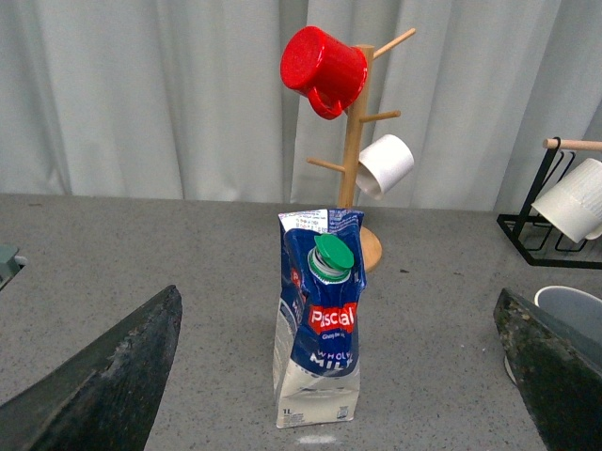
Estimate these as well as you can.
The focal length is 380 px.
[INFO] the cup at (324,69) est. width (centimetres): 9
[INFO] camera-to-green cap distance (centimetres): 25
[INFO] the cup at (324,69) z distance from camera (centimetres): 38
